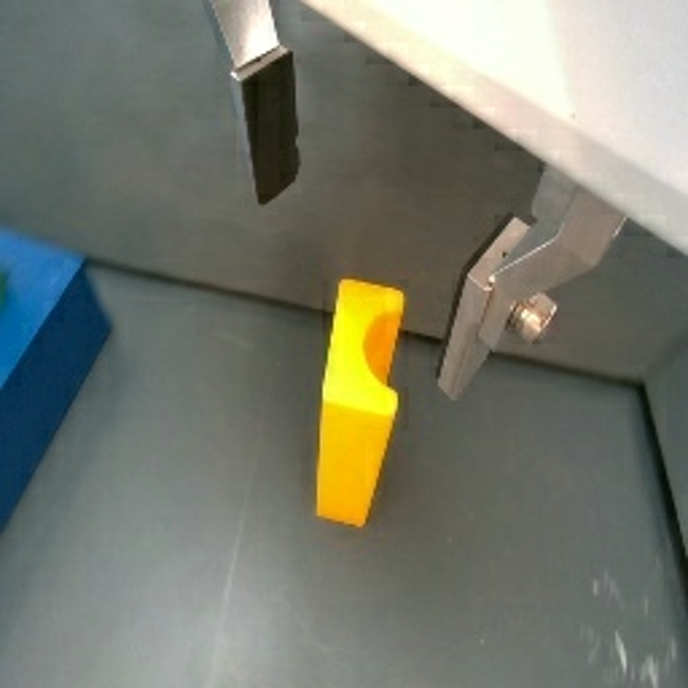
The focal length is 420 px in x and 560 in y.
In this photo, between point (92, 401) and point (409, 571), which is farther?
point (92, 401)

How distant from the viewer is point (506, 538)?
241 mm

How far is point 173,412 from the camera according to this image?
26.4cm

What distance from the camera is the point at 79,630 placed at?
20.7cm

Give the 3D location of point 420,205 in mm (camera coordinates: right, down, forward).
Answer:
(56, -69, 277)

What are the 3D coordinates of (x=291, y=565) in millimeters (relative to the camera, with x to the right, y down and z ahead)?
(-24, 91, 227)

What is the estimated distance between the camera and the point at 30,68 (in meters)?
0.286

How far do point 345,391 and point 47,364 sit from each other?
0.184 m

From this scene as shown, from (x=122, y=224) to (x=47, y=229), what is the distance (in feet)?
0.195

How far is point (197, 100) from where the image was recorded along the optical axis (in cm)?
28.0

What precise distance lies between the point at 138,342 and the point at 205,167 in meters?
0.101

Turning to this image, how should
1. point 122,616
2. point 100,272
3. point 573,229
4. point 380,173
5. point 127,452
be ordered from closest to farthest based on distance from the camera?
point 573,229 < point 122,616 < point 127,452 < point 380,173 < point 100,272

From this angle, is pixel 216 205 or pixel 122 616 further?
pixel 216 205

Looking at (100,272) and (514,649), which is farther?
(100,272)

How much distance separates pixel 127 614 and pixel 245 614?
0.060 meters

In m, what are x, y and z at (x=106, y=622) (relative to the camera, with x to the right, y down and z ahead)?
(-0.116, 0.106, 0.210)

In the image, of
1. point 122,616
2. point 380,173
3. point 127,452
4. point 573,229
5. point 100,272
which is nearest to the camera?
point 573,229

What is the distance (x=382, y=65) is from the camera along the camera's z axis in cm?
26.6

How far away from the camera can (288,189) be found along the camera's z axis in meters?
0.284

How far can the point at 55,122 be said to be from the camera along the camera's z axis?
29.1cm

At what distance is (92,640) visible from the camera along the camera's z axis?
0.676 ft

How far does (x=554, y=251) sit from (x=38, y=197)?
343 mm

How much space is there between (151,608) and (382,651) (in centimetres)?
12.0
